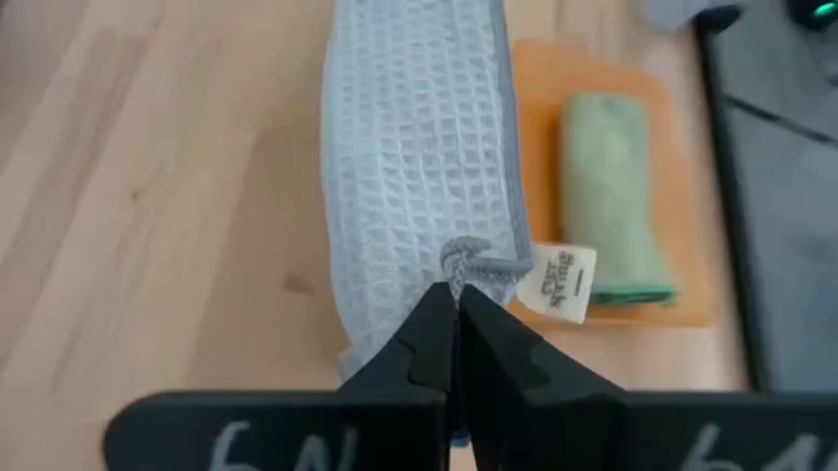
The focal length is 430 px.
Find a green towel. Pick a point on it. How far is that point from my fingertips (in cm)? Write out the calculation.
Where the fingertips would meet: at (459, 309), depth ≈ 10.9 cm
Green towel: at (604, 117), depth ≈ 42.5 cm
Forward = object depth - fingertip depth = 42.5 - 10.9 = 31.6 cm
Right of the fingertips ≈ 17.6 cm
Down from the fingertips ≈ -14.0 cm
Total distance = √(forward² + right² + down²) = √(31.6² + 17.6² + (-14.0)²) = 38.8 cm
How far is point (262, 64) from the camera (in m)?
0.359
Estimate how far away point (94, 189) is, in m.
0.289
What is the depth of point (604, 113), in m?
0.426
